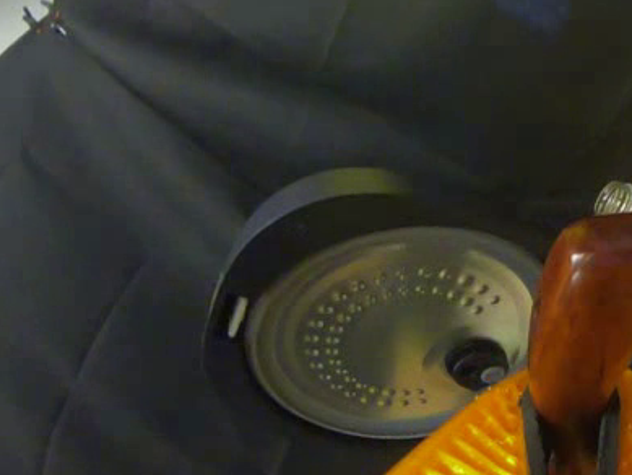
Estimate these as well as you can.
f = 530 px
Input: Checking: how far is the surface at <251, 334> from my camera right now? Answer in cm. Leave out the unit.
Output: 30.7
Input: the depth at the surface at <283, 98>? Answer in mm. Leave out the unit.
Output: 819
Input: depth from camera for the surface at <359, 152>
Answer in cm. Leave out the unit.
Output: 81.1
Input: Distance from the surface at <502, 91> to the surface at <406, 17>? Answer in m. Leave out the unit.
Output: 0.167
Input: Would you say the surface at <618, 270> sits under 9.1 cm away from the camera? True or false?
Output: true
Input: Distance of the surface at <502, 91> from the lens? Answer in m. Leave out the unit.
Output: 0.599
